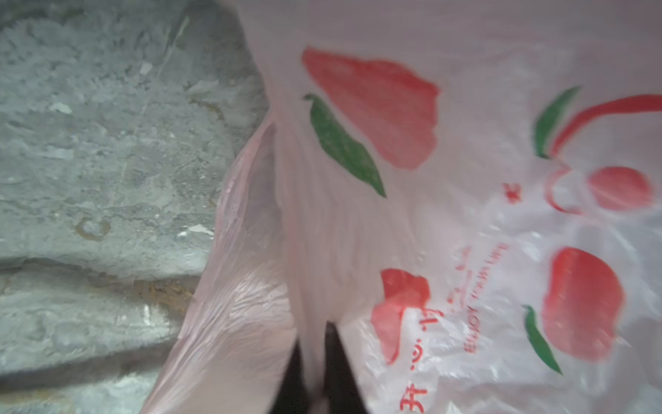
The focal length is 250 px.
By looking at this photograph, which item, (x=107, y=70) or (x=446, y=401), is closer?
(x=107, y=70)

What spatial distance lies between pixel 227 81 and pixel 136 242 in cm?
9.1

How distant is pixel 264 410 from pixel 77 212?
0.449 feet

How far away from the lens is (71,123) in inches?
4.27

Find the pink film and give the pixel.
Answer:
(399,211)

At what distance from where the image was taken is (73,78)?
0.106 m

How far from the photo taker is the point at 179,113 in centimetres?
11.9

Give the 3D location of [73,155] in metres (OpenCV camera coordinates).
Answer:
(-0.123, -0.023, 0.111)

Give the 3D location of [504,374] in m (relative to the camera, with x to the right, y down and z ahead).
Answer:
(0.088, 0.080, 0.135)

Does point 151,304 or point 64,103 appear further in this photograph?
point 151,304

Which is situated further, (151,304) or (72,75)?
(151,304)

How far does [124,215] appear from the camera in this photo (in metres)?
0.121

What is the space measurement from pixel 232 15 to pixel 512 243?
0.571 ft

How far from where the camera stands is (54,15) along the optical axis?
0.326 ft

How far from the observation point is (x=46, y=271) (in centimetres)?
11.7

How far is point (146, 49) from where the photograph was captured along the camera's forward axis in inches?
4.35

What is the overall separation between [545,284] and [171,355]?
0.203m

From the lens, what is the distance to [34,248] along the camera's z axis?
4.49 inches
